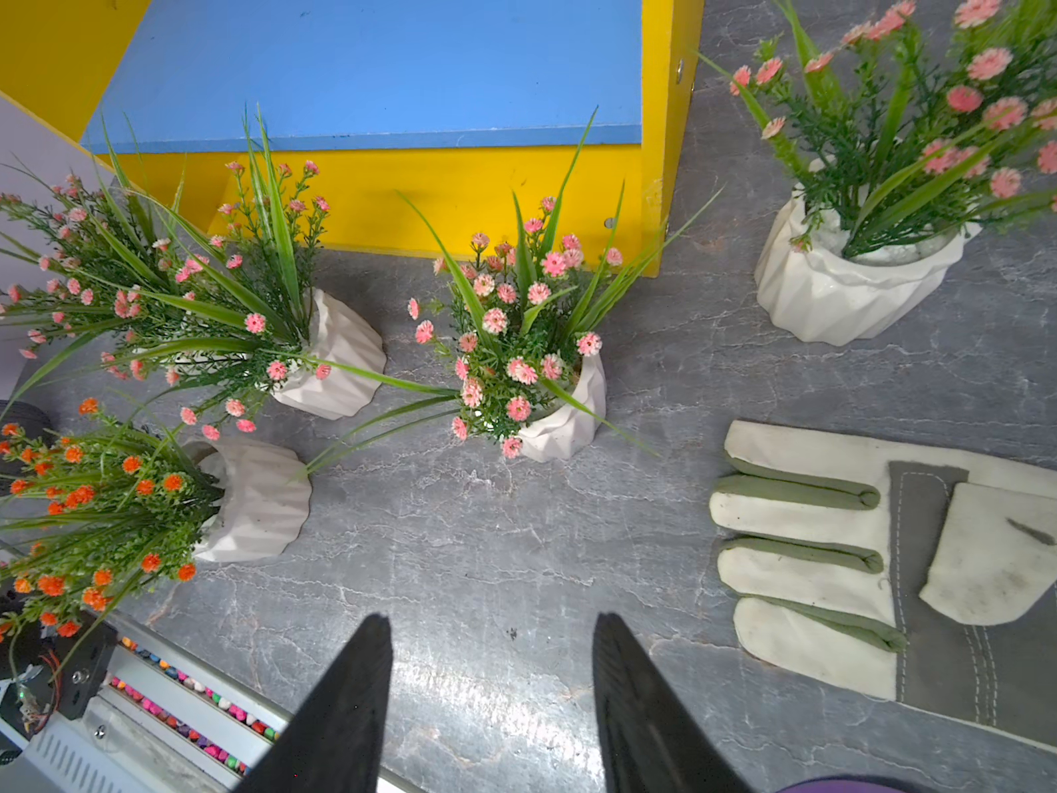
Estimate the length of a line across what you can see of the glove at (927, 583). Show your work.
Actual size ≈ 13.4 cm
Edge pixels: (901, 702), (957, 450)
Size in the image = √((957 − 901)² + (702 − 450)²) = 258 px
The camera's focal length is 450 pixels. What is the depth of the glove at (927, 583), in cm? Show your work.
Distance = focal length × actual size / size in the image = 450 × 13.4 / 258 = 23.4 cm
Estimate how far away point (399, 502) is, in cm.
36.5
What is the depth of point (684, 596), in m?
0.285
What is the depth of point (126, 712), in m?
0.392
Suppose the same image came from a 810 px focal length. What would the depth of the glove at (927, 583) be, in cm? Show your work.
Distance = focal length × actual size / size in the image = 810 × 13.4 / 258 = 42.1 cm
